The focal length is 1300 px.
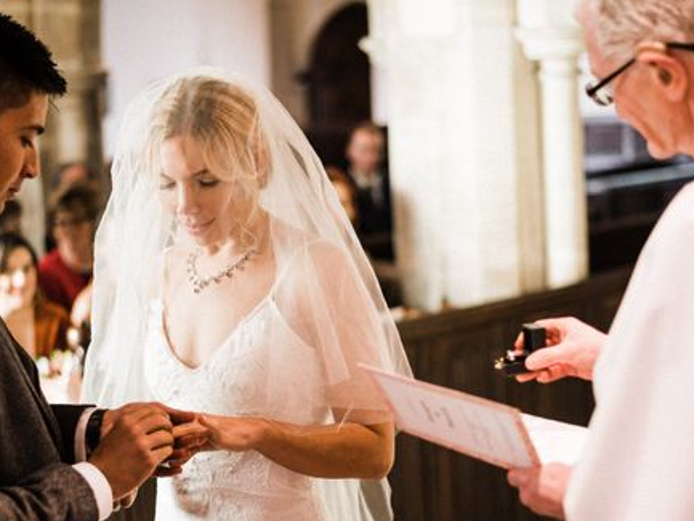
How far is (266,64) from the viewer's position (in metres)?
15.3

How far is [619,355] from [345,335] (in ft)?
2.99

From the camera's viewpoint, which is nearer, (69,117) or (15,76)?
(15,76)

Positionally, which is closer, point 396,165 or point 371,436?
point 371,436

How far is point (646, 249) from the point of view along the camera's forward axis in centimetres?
184

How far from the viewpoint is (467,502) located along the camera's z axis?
5740 millimetres

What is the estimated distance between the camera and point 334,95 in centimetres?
1569

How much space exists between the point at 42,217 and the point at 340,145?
6.00 m

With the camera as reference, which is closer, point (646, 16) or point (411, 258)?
point (646, 16)

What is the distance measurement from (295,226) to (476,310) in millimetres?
3104

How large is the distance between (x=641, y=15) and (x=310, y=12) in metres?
13.7

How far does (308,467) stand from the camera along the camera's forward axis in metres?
2.61

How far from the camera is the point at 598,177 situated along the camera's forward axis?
36.9 ft

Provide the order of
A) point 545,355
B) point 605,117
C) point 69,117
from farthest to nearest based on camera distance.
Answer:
point 605,117, point 69,117, point 545,355

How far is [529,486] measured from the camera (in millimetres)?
1992

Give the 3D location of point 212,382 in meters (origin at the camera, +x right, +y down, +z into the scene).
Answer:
(-0.28, 0.25, 2.67)

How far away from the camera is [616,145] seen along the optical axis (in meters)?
15.4

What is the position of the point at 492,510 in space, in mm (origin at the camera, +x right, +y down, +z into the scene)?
(654, 1120, 5836)

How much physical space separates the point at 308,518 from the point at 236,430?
303 millimetres

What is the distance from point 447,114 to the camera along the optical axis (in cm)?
659

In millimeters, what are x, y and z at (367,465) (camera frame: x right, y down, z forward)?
(43, 420, 2659)

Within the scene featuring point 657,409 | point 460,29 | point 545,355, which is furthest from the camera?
point 460,29

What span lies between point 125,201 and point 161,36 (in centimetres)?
1185
